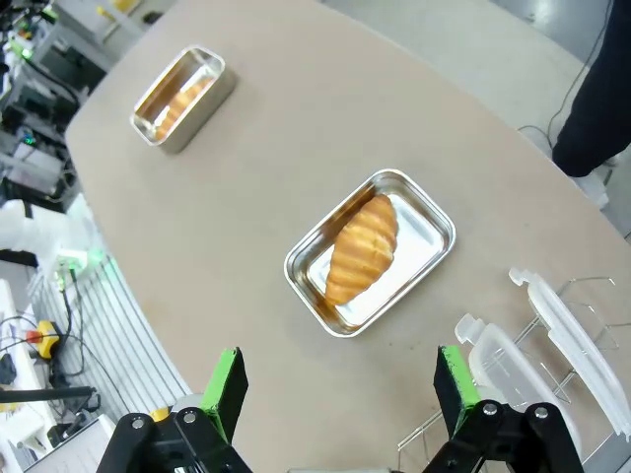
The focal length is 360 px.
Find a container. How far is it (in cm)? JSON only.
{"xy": [426, 236], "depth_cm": 41.9}
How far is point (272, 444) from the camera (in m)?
0.46
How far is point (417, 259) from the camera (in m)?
0.42
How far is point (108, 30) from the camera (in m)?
2.29
